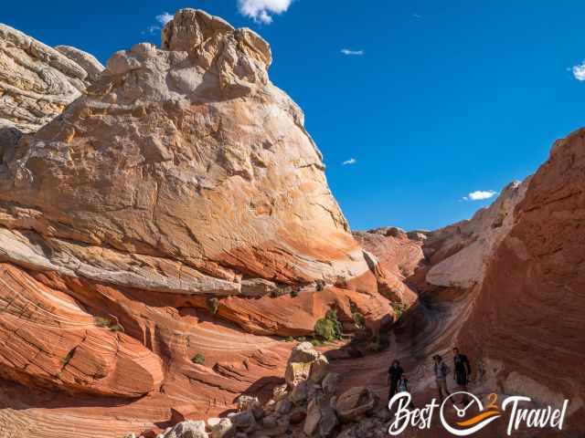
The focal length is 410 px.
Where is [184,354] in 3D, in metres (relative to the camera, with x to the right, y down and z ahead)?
(-3.89, 4.88, 14.72)

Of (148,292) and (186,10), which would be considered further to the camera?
(186,10)

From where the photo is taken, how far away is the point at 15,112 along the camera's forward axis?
2269 centimetres

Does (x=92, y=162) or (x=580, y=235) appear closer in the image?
(x=580, y=235)

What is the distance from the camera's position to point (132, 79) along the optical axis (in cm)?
1798

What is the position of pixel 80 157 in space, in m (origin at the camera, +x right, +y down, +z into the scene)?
(-8.59, -2.51, 16.62)

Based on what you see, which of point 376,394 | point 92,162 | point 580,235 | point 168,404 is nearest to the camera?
point 580,235

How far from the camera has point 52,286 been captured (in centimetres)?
1459

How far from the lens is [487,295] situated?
11.1m

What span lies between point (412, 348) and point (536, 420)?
32.2 ft

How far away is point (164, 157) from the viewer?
16844 millimetres

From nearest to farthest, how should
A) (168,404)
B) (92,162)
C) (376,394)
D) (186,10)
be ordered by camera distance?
(376,394), (168,404), (92,162), (186,10)

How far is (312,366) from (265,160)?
361 inches

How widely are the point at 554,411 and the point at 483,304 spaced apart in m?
3.80

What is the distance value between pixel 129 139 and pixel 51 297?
6812mm

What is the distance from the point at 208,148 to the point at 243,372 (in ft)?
30.3

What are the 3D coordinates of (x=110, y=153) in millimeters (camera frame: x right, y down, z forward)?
(-7418, -2659, 16656)

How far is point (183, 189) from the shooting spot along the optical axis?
16.6 m

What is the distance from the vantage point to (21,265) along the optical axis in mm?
14516

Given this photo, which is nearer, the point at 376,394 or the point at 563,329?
the point at 563,329

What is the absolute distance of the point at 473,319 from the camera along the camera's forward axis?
11602mm

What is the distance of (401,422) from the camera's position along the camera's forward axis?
934cm

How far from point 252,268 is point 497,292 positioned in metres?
9.33
